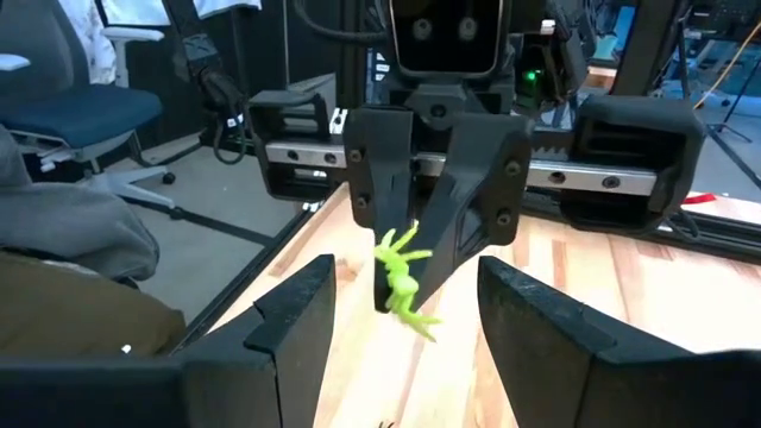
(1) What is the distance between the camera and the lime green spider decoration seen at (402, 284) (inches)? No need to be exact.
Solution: 4
